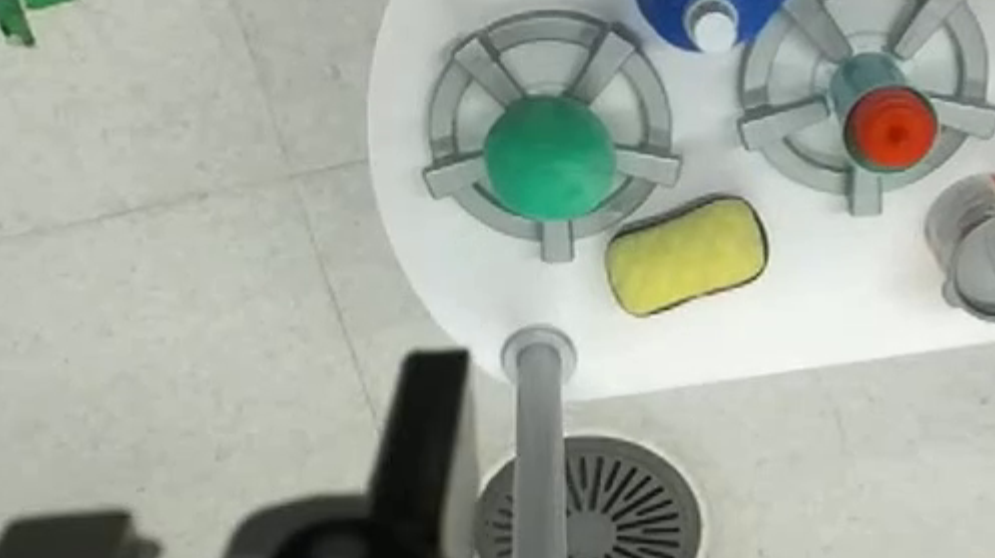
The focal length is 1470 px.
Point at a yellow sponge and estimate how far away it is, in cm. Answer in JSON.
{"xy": [687, 257], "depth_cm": 82.5}
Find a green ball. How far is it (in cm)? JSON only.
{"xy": [549, 159], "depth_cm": 77.4}
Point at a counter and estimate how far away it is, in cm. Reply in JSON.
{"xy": [837, 307], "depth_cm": 86.8}
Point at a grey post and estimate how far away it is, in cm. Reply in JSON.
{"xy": [541, 467], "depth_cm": 80.4}
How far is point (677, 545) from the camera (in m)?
1.613
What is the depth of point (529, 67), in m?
0.803
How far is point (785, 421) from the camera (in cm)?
156.5
